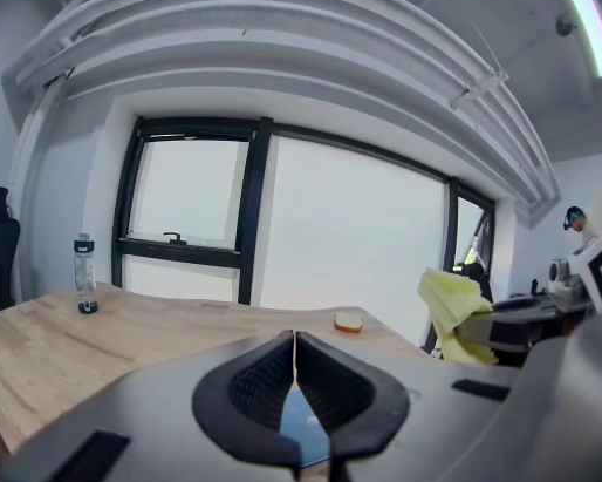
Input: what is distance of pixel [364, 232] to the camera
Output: approx. 1.230m
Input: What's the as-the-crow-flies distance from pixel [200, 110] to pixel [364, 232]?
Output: approx. 1.381m
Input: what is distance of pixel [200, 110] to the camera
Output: approx. 0.883m
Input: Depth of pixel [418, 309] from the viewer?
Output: approx. 1.350m
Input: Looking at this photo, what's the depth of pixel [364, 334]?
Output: approx. 0.559m
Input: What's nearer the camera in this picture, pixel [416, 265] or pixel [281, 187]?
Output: pixel [281, 187]
